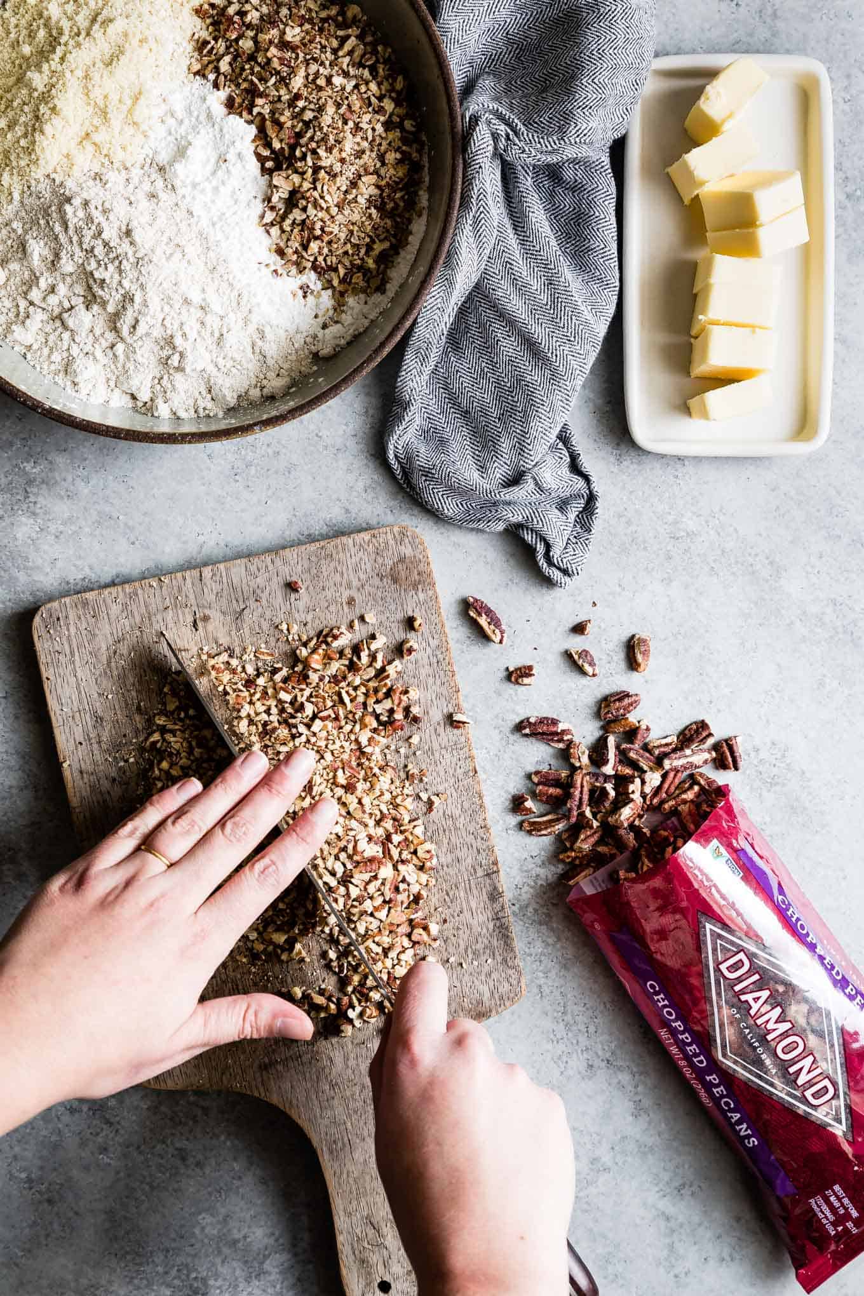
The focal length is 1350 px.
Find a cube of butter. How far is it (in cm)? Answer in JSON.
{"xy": [762, 236], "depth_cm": 56.7}
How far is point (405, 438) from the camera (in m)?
0.58
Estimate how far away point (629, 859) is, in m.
0.58
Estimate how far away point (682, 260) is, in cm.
59.0
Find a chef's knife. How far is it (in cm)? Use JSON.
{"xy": [281, 824], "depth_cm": 55.2}
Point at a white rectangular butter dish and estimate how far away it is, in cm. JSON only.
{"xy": [684, 241], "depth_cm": 59.0}
